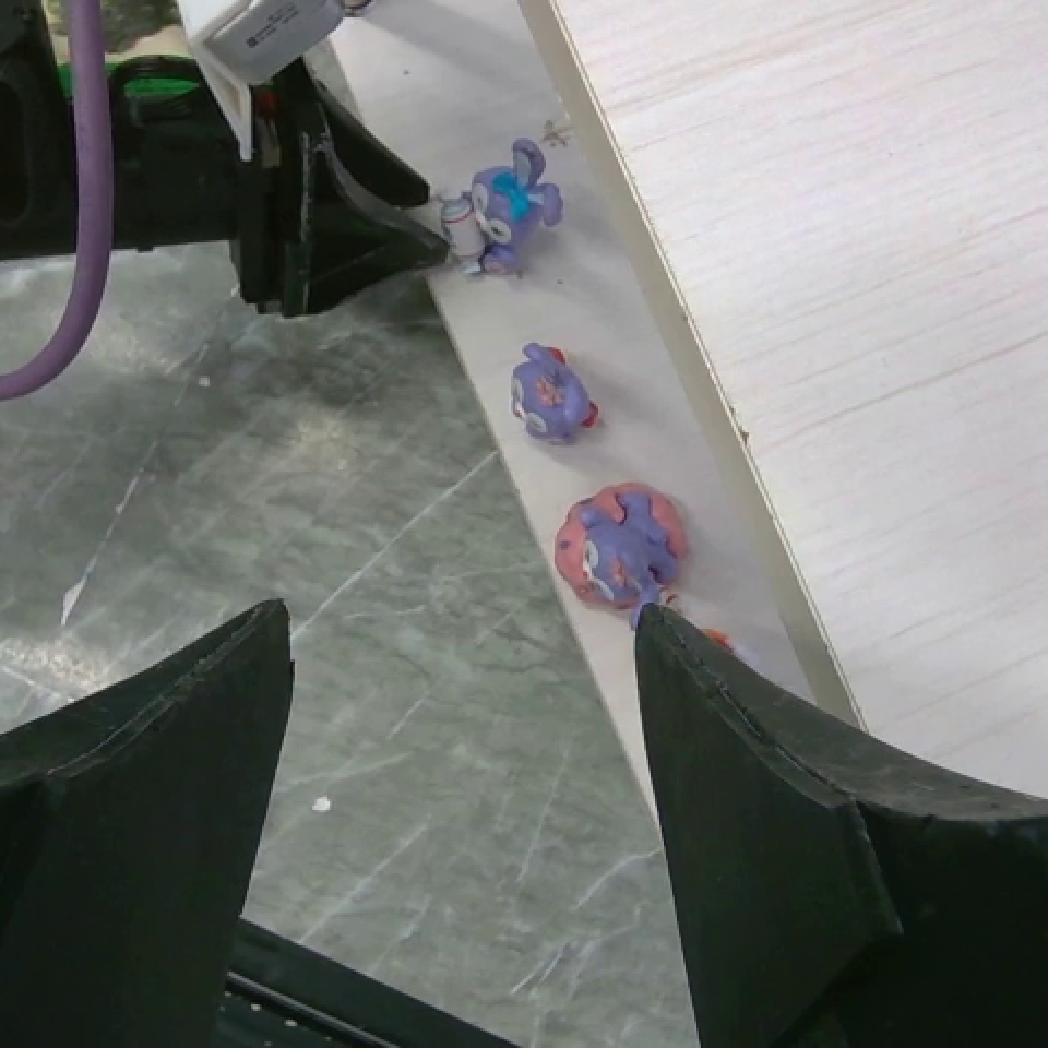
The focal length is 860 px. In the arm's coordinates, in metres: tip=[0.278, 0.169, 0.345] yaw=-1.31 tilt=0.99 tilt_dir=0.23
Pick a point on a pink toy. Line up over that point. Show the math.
Pink toy: at (618, 546)
Where the gripper would land: (462, 621)
Error right in the image: about 0.067 m
Error up in the image: about 0.032 m
Image right, in the arm's axes = (cos(yaw), sin(yaw)) = (cos(-1.31), sin(-1.31)) = (0.258, -0.966)
Image up, in the arm's axes = (-sin(yaw), cos(yaw)) = (0.966, 0.258)
Move = error right * image right + error up * image up = 0.067 * (0.258, -0.966) + 0.032 * (0.966, 0.258) = (0.048, -0.056) m
New position = tip + move = (0.278, 0.169) + (0.048, -0.056) = (0.326, 0.113) m
Distance to move = sqrt(0.048^2 + (-0.056)^2) = 0.074 m
Lined up before the move (within 0.02 m)? 0.074 >= 0.02, so no
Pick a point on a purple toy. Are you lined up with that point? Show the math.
Purple toy: at (511, 201)
Where the gripper would land: (462, 621)
Error right in the image: about 0.022 m
Error up in the image: about 0.184 m
Image right, in the arm's axes = (cos(yaw), sin(yaw)) = (cos(-1.31), sin(-1.31)) = (0.258, -0.966)
Image up, in the arm's axes = (-sin(yaw), cos(yaw)) = (0.966, 0.258)
Move = error right * image right + error up * image up = 0.022 * (0.258, -0.966) + 0.184 * (0.966, 0.258) = (0.183, 0.026) m
New position = tip + move = (0.278, 0.169) + (0.183, 0.026) = (0.461, 0.195) m
Distance to move = sqrt(0.183^2 + 0.026^2) = 0.185 m
Lined up (within 0.02 m)? 0.185 >= 0.02, so no
